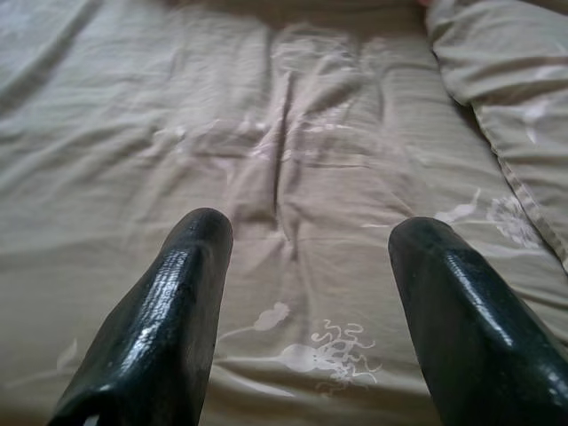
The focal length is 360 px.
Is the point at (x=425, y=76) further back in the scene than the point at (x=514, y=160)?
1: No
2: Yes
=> 2
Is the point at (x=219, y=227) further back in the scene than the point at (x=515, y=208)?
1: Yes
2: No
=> 2
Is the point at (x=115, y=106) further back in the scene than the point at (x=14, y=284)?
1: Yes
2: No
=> 1
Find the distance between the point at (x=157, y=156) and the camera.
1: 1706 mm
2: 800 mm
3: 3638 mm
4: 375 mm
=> 4
